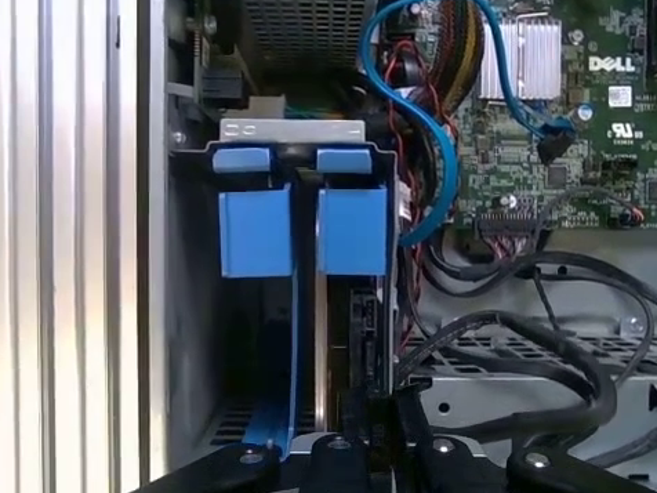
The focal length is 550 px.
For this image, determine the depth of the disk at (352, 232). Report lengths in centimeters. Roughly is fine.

17 cm or so.

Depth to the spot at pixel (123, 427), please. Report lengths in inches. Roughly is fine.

I'd say 12 in.

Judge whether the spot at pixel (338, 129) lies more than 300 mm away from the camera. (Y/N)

N

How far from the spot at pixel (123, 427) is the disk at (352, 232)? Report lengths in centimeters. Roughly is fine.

They're about 22 cm apart.

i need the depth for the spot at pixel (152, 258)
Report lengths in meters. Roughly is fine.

That's 0.16 m.

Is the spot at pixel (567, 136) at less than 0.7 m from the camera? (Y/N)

Y

